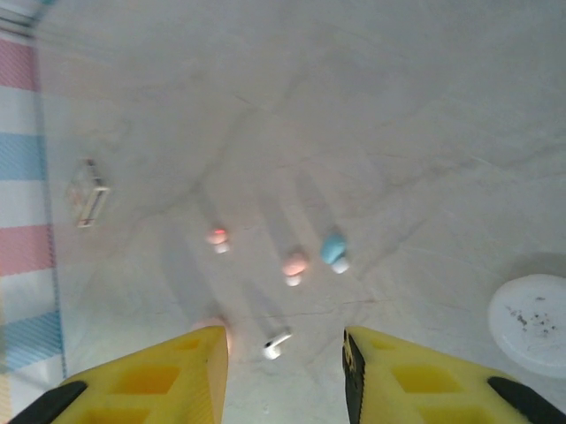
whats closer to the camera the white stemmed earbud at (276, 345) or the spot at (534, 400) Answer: The spot at (534, 400)
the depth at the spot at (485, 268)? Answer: About 19.6 centimeters
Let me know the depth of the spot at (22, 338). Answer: About 64.3 centimeters
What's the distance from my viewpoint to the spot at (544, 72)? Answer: About 17.3 centimeters
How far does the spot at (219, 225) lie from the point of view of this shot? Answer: About 33.8 centimeters
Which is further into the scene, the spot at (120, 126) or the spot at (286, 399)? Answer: The spot at (120, 126)
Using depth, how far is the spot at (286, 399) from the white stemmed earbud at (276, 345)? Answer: About 4.9 centimeters
